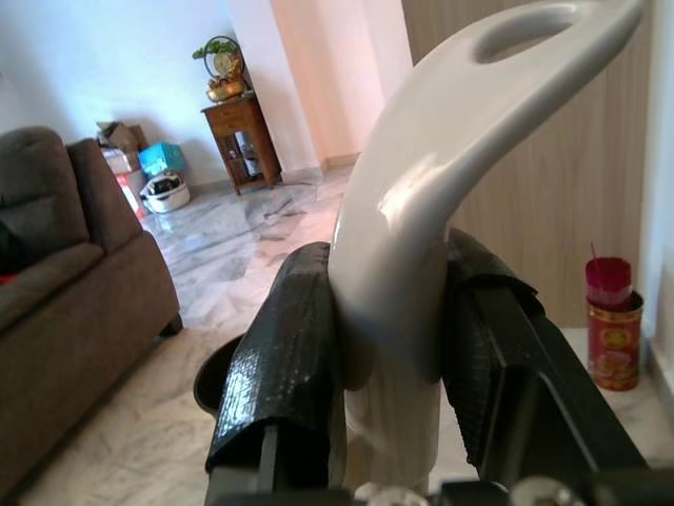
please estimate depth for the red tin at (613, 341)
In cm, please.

About 87.0 cm.

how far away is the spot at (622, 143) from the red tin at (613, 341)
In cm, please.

About 40.0 cm.

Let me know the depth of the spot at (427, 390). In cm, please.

About 8.3 cm.

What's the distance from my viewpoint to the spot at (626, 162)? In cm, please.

About 86.8 cm.

